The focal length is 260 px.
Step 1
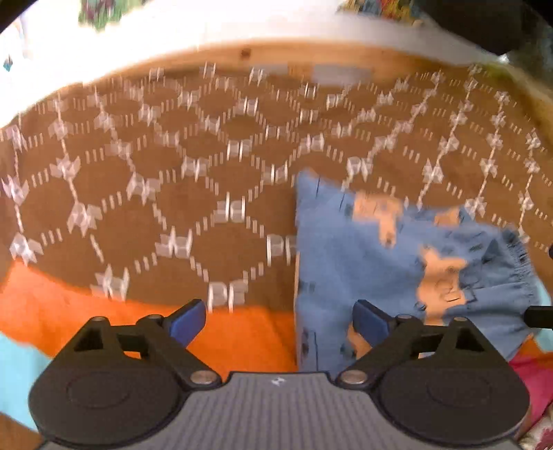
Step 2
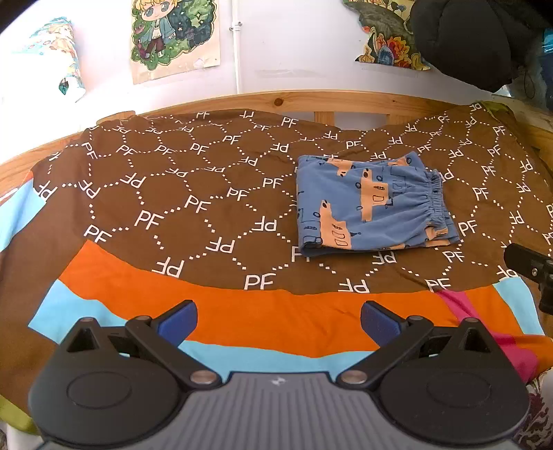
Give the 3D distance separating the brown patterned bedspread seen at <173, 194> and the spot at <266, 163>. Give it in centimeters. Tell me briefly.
About 19.5 centimetres apart.
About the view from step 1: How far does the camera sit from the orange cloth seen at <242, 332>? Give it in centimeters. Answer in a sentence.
Its depth is about 16.1 centimetres.
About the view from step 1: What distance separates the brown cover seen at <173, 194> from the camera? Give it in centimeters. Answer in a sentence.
I'd say 23.9 centimetres.
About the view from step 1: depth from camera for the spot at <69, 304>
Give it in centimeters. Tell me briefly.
14.5 centimetres from the camera.
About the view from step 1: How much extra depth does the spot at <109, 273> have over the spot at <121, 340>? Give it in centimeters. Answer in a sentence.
It's 9.8 centimetres deeper.
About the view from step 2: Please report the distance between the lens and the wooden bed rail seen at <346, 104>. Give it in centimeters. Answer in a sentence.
It's roughly 53.6 centimetres from the lens.
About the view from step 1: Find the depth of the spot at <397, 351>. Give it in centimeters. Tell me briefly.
Looks like 6.8 centimetres.
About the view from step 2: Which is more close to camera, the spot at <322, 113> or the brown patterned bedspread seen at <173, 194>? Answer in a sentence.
The brown patterned bedspread seen at <173, 194> sits closer.
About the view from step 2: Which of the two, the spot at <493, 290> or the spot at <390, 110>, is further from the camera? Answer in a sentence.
The spot at <390, 110>, it's more distant.
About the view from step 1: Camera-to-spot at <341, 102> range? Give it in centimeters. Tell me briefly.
Roughly 37.5 centimetres.
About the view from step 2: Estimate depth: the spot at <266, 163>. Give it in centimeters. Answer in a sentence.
I'd say 46.3 centimetres.
